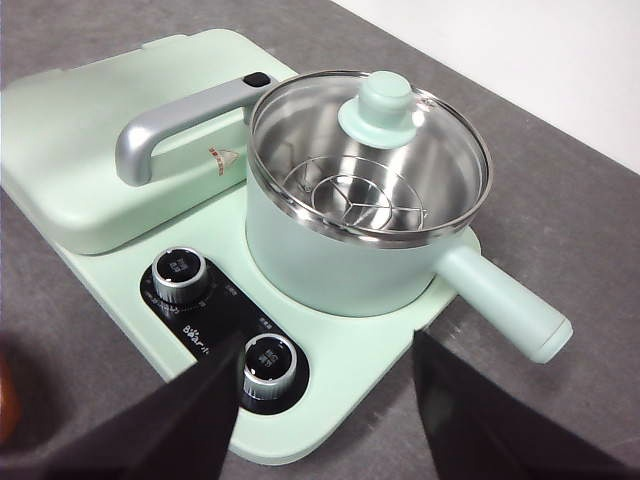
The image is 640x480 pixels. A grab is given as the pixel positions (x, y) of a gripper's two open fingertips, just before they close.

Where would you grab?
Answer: [[168, 235], [184, 337]]

